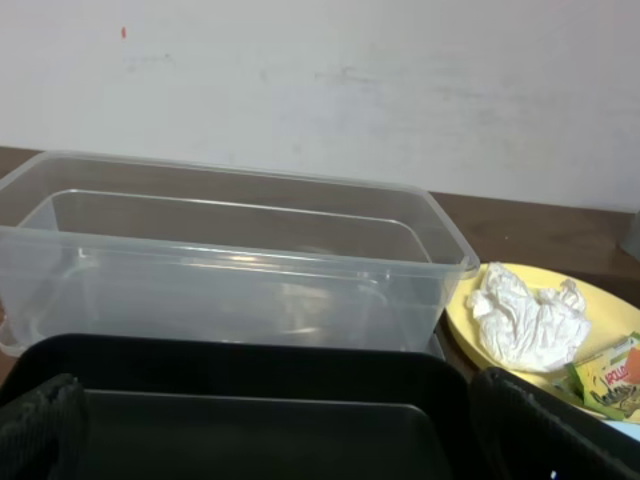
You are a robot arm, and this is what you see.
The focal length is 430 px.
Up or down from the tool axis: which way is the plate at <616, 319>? down
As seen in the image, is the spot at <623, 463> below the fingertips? yes
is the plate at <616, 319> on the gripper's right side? yes
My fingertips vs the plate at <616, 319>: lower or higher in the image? lower
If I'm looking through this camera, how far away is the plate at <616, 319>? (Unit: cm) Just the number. 37.7
